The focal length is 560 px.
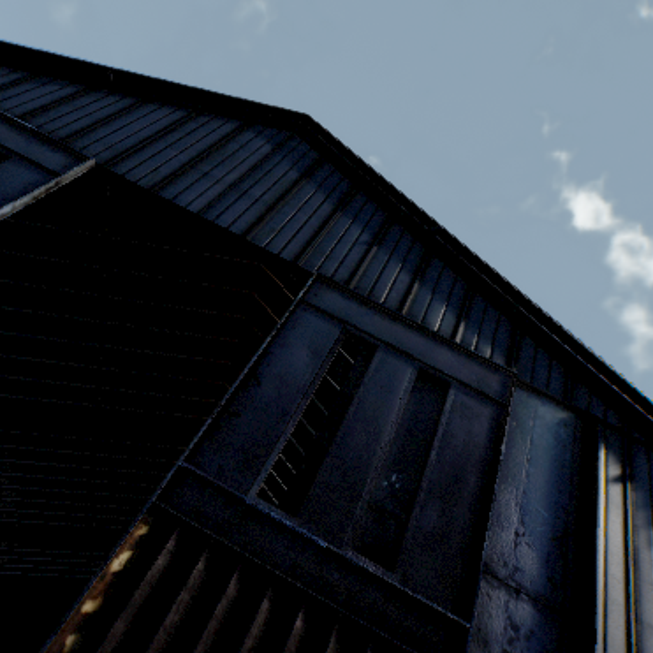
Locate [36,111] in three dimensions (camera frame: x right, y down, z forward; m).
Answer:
(-7.09, -5.25, 13.38)

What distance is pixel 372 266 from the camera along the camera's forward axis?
43.2 feet

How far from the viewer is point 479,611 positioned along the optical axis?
319 inches

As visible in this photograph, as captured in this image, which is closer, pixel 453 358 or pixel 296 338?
pixel 296 338

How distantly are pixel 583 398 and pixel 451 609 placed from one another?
6.17 metres

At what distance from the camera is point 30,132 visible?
12452 millimetres

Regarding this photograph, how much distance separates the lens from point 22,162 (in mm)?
11623

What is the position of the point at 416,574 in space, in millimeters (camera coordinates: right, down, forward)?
(1261, 3510, 8016)

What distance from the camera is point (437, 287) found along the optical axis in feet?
43.9

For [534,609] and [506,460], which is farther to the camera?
[506,460]

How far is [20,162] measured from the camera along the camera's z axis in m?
11.6

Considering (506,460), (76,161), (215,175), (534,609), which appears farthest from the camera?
(215,175)

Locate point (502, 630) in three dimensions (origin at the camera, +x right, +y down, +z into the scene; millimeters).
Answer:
(2455, 4267, 8013)

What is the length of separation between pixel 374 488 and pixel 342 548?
4.25 ft

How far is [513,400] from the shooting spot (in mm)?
11103

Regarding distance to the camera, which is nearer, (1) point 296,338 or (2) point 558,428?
(1) point 296,338

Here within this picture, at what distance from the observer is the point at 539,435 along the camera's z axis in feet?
36.0

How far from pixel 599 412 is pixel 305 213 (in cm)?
785

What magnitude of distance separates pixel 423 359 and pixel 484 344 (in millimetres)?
1982

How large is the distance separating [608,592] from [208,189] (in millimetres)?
11191

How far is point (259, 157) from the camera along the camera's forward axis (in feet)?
49.4

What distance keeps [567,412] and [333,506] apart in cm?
587

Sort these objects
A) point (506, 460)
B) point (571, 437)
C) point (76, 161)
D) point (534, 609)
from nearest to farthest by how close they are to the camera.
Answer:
point (534, 609) → point (506, 460) → point (571, 437) → point (76, 161)
